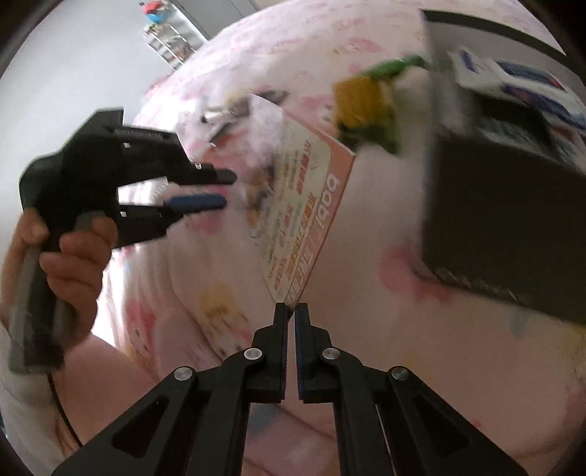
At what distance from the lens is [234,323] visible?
0.168 meters

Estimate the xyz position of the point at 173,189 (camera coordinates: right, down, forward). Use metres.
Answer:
(-0.151, -0.079, 0.259)

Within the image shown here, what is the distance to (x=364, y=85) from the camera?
14.5 cm

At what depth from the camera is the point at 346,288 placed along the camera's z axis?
145 mm

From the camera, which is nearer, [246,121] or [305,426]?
[305,426]

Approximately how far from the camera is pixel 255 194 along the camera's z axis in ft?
0.633

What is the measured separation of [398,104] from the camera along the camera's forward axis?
6.83 inches

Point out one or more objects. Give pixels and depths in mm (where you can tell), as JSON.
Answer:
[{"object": "pink blanket", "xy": [366, 330], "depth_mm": 133}, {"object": "toy corn", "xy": [366, 102], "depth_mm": 151}, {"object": "black box", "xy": [505, 227]}, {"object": "leaflet", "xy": [304, 216]}]

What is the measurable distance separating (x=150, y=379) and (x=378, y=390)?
243 mm

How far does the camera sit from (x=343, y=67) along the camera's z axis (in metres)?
0.229

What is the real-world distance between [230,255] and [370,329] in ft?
0.415

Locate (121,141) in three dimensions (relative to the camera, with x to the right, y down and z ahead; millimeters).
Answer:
(-96, -62, 92)

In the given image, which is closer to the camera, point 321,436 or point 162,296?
point 321,436

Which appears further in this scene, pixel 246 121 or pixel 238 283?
pixel 246 121

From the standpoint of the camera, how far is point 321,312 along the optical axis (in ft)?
0.481

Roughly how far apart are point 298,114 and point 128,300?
0.309 meters

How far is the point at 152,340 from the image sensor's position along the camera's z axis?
0.652 ft

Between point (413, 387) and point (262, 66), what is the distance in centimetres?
49.7
